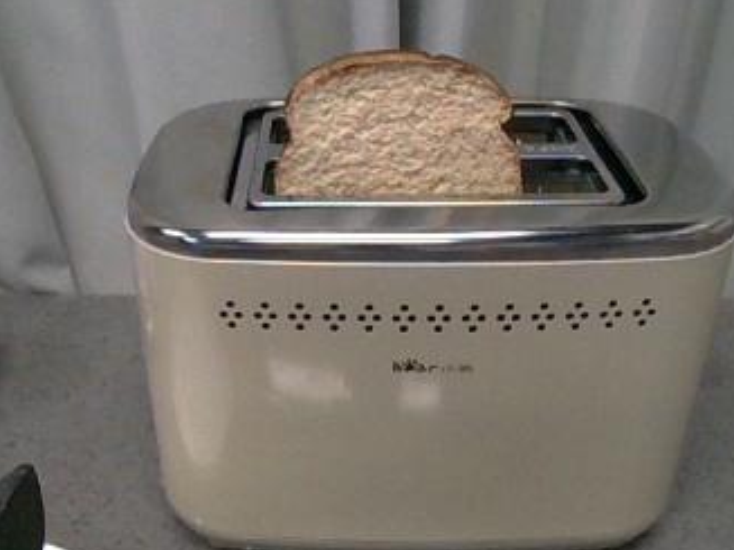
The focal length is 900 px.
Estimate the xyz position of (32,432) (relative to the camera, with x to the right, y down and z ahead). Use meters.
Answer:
(-0.192, 0.090, 0.503)

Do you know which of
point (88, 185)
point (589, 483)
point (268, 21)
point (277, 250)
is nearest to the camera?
point (277, 250)

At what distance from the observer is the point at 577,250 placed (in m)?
0.33

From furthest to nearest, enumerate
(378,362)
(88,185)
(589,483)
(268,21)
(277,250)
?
(88,185)
(268,21)
(589,483)
(378,362)
(277,250)

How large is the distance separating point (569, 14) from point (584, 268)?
0.30 meters

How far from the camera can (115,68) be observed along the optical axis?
560mm

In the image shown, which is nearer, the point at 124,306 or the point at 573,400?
the point at 573,400

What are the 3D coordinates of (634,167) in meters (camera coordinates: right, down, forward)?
(0.112, -0.045, 0.381)

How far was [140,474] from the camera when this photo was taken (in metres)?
0.48

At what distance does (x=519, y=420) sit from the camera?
373 mm

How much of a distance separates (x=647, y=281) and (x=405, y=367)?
98mm

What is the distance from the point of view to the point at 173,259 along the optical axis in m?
0.34

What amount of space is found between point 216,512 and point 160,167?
158mm

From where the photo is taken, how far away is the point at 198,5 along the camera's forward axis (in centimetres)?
52.4

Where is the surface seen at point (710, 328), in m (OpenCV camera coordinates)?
(0.139, 0.022, 0.370)

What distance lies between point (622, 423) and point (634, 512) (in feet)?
0.18

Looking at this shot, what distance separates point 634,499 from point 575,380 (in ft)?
0.26

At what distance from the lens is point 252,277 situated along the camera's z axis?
33.3 cm

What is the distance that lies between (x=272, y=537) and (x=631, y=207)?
0.705ft

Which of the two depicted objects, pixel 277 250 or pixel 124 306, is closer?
pixel 277 250

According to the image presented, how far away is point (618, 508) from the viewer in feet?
1.33

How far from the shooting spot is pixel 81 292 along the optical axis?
0.64m

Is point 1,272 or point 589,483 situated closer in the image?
point 589,483
